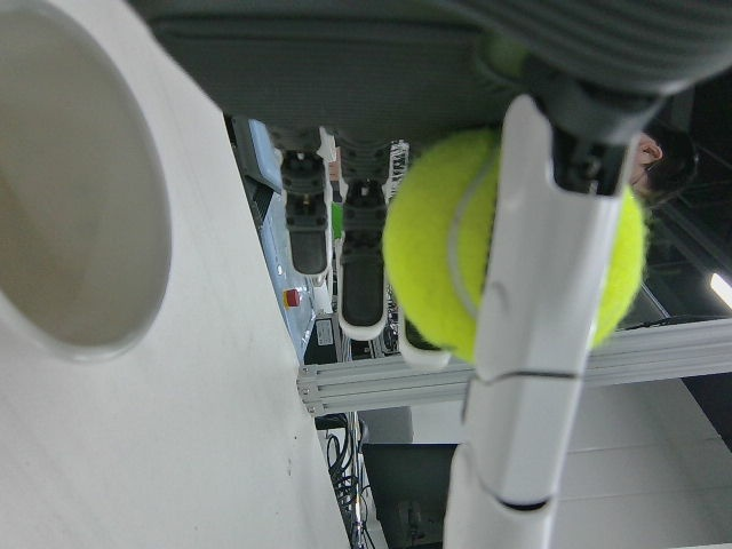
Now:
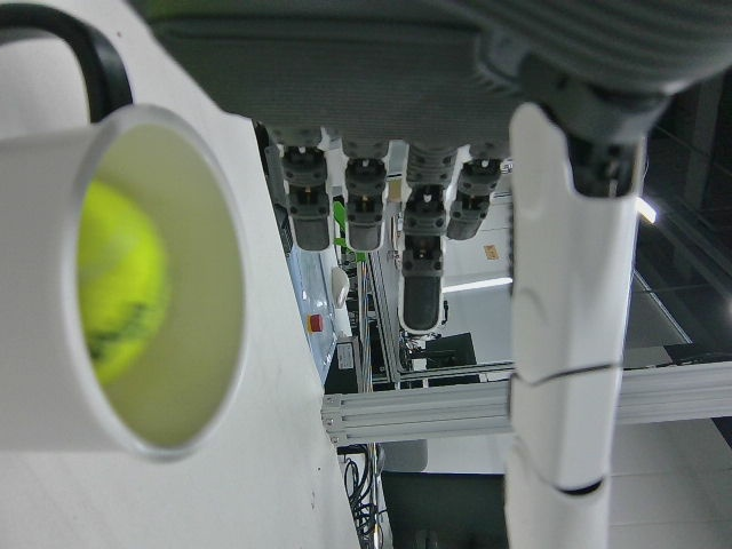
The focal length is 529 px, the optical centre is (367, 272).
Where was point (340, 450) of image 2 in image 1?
[318, 421]
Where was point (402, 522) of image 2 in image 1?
[384, 494]
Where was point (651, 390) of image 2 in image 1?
[622, 352]
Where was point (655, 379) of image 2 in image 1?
[628, 340]
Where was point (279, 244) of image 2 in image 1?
[249, 211]
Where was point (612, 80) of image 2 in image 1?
on the gripper
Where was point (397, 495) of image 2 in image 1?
[379, 468]
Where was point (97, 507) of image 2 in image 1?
[51, 457]
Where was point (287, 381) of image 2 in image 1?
[260, 349]
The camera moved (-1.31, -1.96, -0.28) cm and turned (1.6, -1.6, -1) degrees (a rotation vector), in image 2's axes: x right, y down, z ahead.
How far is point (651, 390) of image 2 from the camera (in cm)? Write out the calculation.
In image 1: (622, 352)
Lens distortion: small
With the camera's turn undone = (622, 352) rotated by (-1.6, 1.6, 1) degrees = (640, 373)
Parallax in y = 373 − 390 = -17 px
Pixels from centre = 373 − 272 = 101 px
Depth = (focal length × move down − pixels from centre × move ahead) / parallax = (529 × (-1.96) − 101 × (-0.28)) / (-17) = (-1036.84 − (-28.28)) / (-17) = -1008.56 / (-17) = 59.3 cm
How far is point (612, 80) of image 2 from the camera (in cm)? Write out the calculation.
In image 1: it moves with the camera, so can't triangulate
Depth by eye ≈ 6.3 cm
